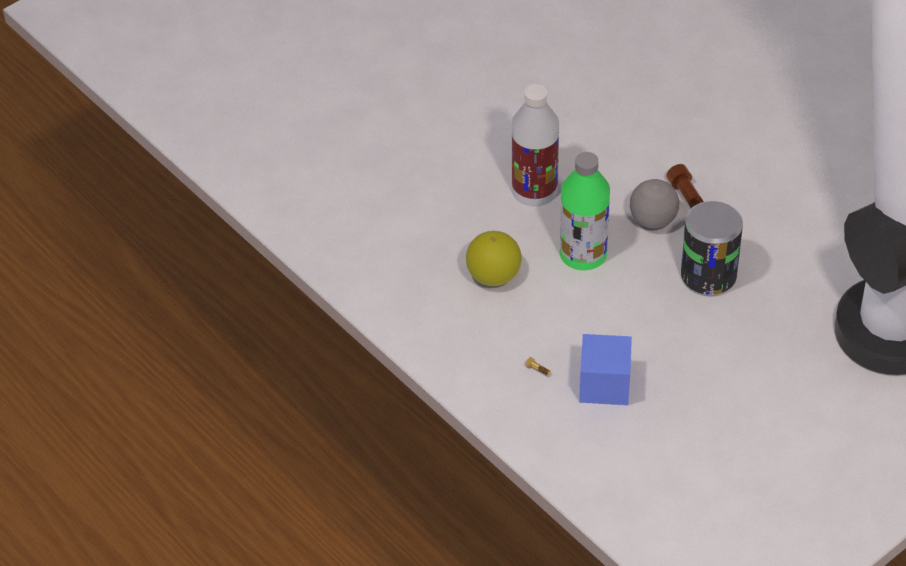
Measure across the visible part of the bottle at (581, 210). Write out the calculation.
Actual size ~ 6.2 cm
Endpoints: (560, 210), (608, 211)
Size in pixels = sqrt((608 - 560)**2 + (211 - 210)**2) = 48 px
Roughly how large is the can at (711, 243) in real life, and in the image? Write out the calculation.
Actual size ~ 12.6 cm
Endpoints: (706, 294), (716, 201)
Size in pixels = sqrt((716 - 706)**2 + (294 - 201)**2) = 94 px
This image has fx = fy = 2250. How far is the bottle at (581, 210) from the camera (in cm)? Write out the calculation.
Depth = focal length * actual size / size in pixels = 2250 * 6.2 / 48 = 290.6 cm
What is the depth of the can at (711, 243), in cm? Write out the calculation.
Depth = focal length * actual size / size in pixels = 2250 * 12.6 / 94 = 301.6 cm
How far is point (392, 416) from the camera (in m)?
3.647
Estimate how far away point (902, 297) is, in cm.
279.7
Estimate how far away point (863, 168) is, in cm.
310.8
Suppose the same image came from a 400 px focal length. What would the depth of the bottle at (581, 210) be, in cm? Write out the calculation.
Depth = focal length * actual size / size in pixels = 400 * 6.2 / 48 = 51.7 cm
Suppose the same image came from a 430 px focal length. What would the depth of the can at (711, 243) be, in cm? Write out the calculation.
Depth = focal length * actual size / size in pixels = 430 * 12.6 / 94 = 57.6 cm
